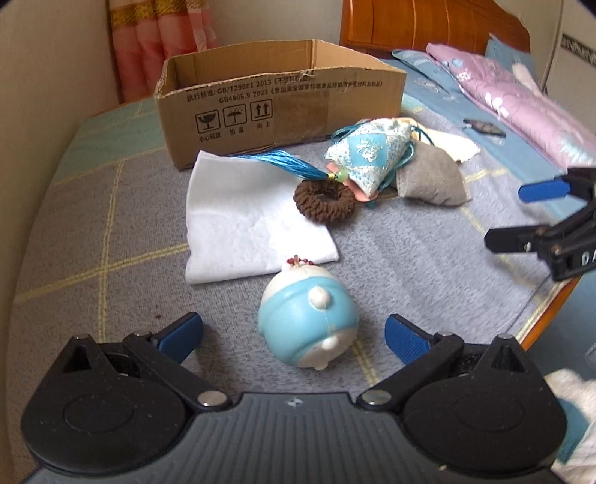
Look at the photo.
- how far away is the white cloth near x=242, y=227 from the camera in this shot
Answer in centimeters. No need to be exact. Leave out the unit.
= 19
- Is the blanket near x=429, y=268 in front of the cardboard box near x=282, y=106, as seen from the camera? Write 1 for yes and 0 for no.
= 1
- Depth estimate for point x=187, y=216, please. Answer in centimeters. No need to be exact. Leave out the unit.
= 19
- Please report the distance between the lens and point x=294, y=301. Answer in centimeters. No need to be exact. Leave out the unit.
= 11
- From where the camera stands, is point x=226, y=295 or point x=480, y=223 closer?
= point x=226, y=295
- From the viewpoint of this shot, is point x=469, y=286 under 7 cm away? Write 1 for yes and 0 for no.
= 0
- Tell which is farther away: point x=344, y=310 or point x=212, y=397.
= point x=344, y=310
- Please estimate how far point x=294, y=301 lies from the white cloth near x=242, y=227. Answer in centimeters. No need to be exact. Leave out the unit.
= 9
